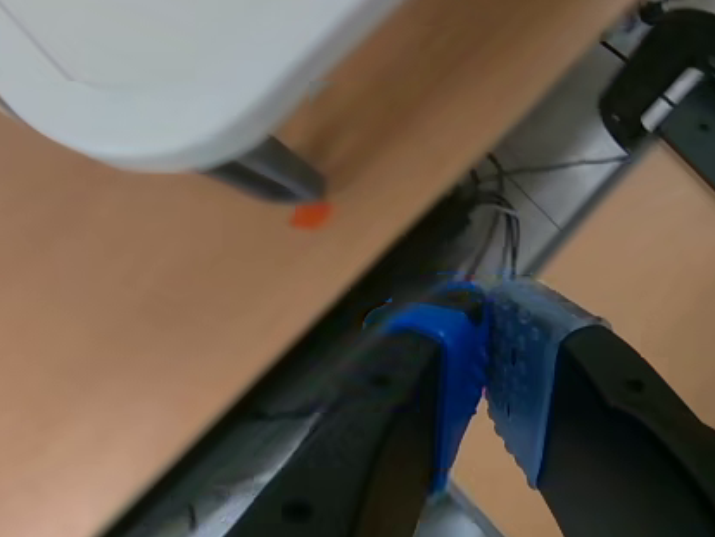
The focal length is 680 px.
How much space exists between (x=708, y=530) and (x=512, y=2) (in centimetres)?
41.5

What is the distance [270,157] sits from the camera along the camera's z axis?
0.32m

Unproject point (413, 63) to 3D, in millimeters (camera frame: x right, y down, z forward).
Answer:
(36, -131, 436)

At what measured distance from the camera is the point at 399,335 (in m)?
0.11

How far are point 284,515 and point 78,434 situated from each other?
0.45 metres

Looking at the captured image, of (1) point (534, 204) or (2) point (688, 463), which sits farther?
(1) point (534, 204)

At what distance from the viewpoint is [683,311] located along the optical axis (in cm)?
38.7

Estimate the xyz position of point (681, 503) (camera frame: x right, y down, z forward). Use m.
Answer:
(0.036, 0.026, 0.071)

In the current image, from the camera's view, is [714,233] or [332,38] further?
[714,233]

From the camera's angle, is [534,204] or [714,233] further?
[534,204]

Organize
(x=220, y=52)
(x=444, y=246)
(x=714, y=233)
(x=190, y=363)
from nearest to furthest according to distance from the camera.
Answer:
(x=220, y=52) < (x=714, y=233) < (x=190, y=363) < (x=444, y=246)

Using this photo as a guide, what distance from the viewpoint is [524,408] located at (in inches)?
4.51

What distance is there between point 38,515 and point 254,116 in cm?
37.6

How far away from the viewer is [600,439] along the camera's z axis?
0.293 feet

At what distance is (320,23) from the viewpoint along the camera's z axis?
0.22 metres

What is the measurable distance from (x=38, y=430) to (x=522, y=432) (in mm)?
444

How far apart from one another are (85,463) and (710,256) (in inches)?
16.74

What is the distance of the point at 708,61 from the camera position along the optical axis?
378 mm

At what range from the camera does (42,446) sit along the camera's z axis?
0.48 metres

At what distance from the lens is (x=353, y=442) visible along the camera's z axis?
80mm

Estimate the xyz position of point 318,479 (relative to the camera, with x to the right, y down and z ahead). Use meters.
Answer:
(-0.004, 0.023, 0.074)

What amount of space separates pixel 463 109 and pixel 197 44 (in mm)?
240

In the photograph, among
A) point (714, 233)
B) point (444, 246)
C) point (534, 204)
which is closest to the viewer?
point (714, 233)
